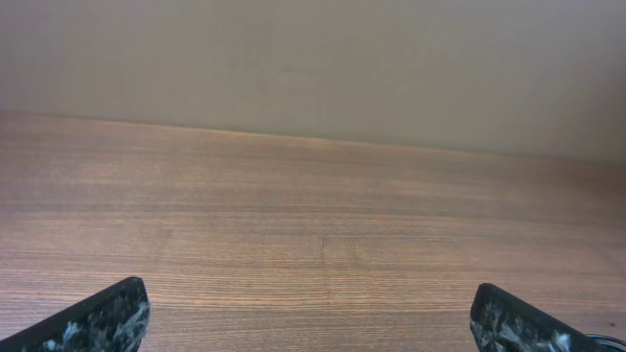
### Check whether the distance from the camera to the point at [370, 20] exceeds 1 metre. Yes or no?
No.

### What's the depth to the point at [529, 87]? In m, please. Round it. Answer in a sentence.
From where the picture was taken, the point at [529, 87] is about 0.64 metres away.

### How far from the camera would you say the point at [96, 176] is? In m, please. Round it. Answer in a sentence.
By my estimate, the point at [96, 176] is 0.43 metres from the camera.

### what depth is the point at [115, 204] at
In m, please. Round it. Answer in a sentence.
The estimated depth of the point at [115, 204] from the camera is 0.39 metres.

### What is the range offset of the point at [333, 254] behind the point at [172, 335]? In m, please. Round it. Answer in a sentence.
Subtracting the depth of the point at [172, 335] from that of the point at [333, 254] gives 0.10 metres.

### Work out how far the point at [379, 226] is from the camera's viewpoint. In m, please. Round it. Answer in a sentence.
The picture puts the point at [379, 226] at a depth of 0.42 metres.

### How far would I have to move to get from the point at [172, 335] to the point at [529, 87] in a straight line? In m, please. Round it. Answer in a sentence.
The point at [529, 87] lies at a distance from the point at [172, 335] of about 0.71 metres.

